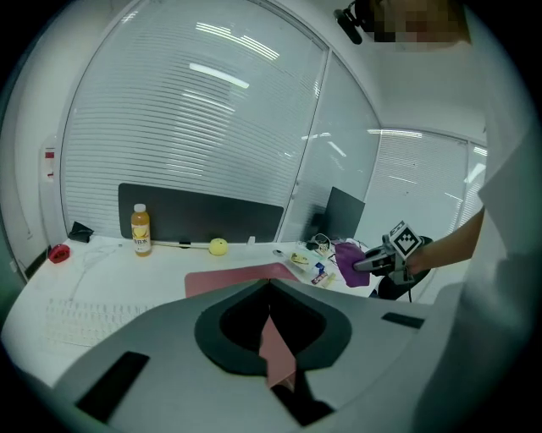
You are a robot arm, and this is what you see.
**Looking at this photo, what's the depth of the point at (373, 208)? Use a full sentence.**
The point at (373, 208) is at a depth of 134.5 cm.

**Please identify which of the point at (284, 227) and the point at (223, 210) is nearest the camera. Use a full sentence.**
From the camera's viewpoint, the closer of the point at (284, 227) and the point at (223, 210) is the point at (223, 210).

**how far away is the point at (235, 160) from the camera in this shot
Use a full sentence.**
The depth of the point at (235, 160) is 54.9 cm.

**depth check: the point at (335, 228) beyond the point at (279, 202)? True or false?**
True

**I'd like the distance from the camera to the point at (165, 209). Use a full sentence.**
The camera sees the point at (165, 209) at a depth of 43.3 cm.

